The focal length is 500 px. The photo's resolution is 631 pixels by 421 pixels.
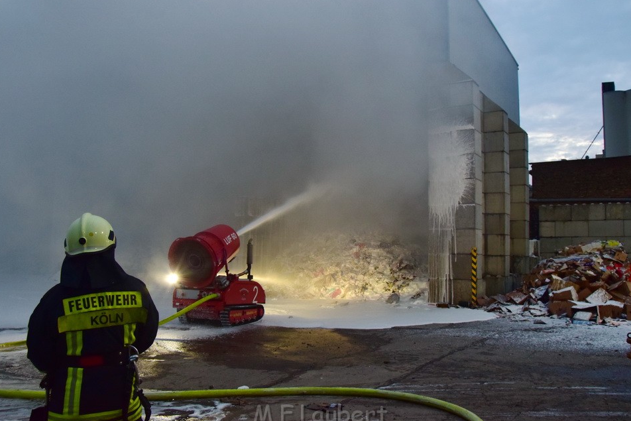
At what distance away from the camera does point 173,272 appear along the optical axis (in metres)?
8.36

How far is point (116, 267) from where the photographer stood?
7.34ft

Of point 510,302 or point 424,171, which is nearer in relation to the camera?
point 510,302

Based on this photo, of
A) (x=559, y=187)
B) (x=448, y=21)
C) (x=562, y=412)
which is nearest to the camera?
(x=562, y=412)

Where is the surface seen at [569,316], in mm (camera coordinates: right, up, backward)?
(4659, -1944, -9095)

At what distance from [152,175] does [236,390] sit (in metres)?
10.3

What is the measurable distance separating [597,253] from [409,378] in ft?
27.0

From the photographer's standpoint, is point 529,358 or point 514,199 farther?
point 514,199

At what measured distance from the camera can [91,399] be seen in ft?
6.59

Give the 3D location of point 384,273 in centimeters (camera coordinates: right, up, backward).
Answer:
(170, -155, -1222)

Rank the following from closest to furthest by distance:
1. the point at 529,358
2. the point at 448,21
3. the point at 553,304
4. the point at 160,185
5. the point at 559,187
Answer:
the point at 529,358 < the point at 553,304 < the point at 448,21 < the point at 160,185 < the point at 559,187

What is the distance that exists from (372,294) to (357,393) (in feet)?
24.6

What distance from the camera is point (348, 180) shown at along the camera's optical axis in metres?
14.2

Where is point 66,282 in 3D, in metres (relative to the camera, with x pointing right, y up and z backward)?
(-1.05, -0.30, -2.11)

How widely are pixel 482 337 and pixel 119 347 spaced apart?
20.9 ft

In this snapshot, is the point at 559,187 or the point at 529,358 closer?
the point at 529,358

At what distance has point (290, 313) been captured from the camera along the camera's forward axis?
9.76 meters

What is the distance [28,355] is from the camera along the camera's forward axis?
206 centimetres

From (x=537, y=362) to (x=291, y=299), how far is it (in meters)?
6.93

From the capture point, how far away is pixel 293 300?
1182cm

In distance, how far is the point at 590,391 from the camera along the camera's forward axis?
453cm

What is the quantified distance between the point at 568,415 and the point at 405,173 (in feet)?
31.1

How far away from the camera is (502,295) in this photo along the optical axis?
11.0m
